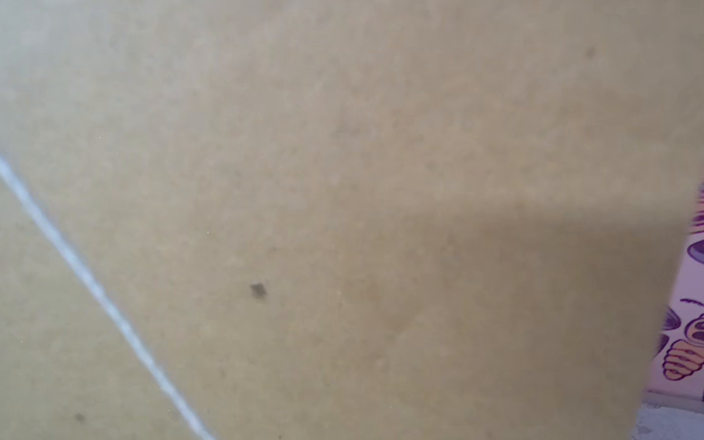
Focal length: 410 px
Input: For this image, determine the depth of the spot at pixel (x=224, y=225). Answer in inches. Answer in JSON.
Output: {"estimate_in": 2.9}
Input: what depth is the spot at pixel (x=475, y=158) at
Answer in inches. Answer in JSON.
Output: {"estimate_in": 2.6}
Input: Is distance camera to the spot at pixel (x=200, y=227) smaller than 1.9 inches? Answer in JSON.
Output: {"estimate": false}
